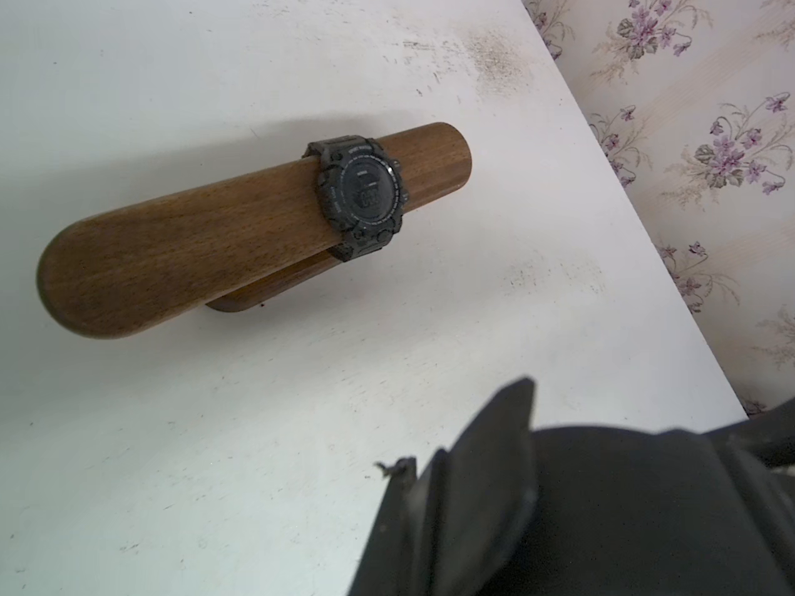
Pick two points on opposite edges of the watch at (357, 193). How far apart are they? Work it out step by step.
True size ≈ 5.0 cm
Opposite edges: (320, 204), (402, 182)
Size in pixels = √((402 - 320)² + (204 - 182)²) = 85 px
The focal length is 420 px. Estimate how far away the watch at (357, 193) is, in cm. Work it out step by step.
Depth = focal length × true size / size in pixels = 420 × 5.0 / 85 = 24.7 cm
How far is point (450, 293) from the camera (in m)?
0.364
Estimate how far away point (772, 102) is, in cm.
52.5
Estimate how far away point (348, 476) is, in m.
0.266
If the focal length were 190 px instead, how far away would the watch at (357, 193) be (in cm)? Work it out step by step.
Depth = focal length × true size / size in pixels = 190 × 5.0 / 85 = 11.2 cm
